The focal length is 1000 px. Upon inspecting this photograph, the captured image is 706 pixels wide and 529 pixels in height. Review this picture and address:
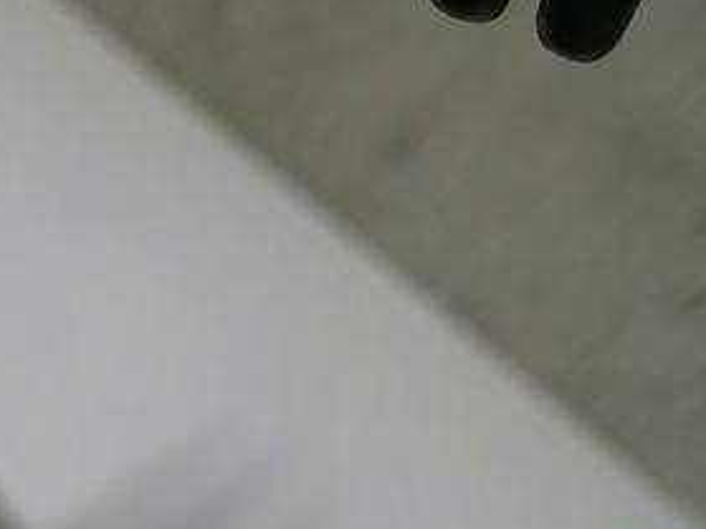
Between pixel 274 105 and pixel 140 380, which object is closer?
pixel 140 380

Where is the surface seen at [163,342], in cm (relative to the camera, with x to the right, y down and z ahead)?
(-9.5, 3.9, 49.4)

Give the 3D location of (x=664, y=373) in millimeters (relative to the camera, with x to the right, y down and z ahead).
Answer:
(185, 66, 646)

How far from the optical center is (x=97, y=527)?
390mm

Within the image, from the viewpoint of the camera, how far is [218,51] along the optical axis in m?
0.71

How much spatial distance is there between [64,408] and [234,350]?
0.12 m

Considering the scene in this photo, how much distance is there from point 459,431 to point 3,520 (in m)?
0.28

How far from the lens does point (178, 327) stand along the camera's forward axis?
510mm

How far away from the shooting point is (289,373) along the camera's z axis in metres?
0.53

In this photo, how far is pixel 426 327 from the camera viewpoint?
25.52 inches

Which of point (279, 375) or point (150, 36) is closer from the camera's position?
point (279, 375)

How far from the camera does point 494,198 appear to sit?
66.2 centimetres

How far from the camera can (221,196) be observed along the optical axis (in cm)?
63.8

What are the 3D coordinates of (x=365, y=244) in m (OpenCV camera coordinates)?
(0.007, -0.014, 0.698)

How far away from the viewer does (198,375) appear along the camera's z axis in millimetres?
491

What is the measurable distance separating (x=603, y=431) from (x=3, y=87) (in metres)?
0.43

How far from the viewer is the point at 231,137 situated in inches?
27.90

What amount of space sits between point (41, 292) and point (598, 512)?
13.28 inches

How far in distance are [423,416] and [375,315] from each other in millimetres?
85

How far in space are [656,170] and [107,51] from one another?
37.9cm
